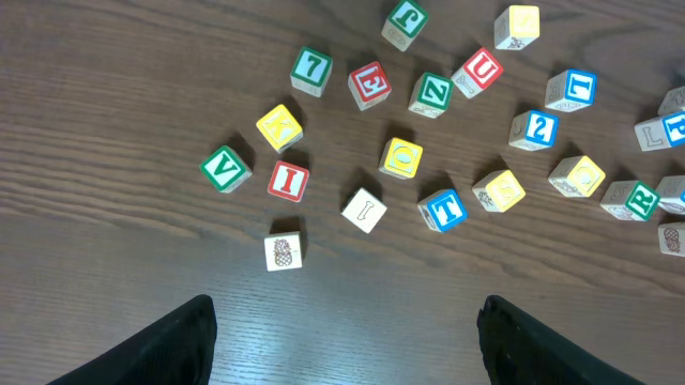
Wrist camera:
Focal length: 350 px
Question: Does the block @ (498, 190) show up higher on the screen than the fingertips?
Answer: yes

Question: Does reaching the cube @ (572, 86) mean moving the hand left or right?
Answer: right

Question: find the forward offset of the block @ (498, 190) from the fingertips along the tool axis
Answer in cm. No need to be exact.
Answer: 22 cm

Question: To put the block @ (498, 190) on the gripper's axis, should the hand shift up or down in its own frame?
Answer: down

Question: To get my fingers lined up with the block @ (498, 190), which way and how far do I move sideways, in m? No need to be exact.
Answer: 0.14 m to the right

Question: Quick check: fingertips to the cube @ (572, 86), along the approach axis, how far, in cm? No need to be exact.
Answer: 27 cm

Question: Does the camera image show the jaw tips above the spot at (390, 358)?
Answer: yes

